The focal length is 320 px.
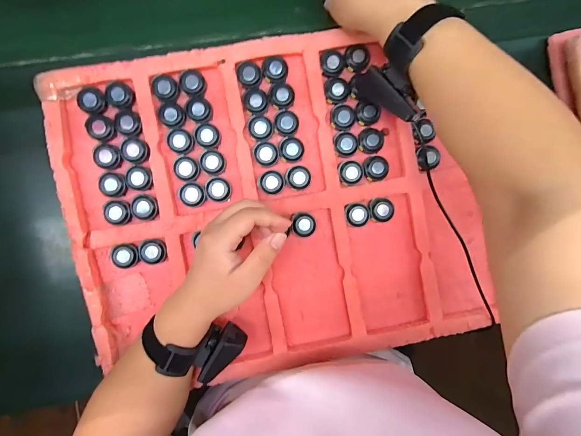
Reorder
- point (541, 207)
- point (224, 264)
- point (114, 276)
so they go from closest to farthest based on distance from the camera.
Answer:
point (541, 207) → point (224, 264) → point (114, 276)

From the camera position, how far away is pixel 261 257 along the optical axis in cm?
27.3

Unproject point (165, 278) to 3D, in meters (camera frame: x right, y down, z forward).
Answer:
(-0.146, 0.071, 0.370)

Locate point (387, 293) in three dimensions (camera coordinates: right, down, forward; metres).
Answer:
(0.121, 0.095, 0.394)

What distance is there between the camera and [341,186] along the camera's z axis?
375 mm

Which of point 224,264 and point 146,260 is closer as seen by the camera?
point 224,264

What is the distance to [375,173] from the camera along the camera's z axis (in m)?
0.37

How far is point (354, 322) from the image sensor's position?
1.269 feet

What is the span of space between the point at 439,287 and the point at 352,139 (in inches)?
8.51

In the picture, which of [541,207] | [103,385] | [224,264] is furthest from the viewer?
[103,385]

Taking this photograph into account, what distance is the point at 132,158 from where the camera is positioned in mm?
356

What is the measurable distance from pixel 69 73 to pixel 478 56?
1.325 feet

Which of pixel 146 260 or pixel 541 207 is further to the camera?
pixel 146 260

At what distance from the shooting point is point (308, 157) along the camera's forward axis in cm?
38.5

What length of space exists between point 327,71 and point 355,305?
0.28 metres

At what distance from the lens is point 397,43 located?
284mm

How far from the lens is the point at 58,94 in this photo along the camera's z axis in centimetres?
34.9

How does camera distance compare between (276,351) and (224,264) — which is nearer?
(224,264)

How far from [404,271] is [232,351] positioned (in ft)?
0.74

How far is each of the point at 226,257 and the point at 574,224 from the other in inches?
9.73

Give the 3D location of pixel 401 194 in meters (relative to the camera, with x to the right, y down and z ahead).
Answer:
(0.136, -0.029, 0.386)

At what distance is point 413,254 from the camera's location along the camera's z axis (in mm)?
398

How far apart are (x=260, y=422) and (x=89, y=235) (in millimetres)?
274
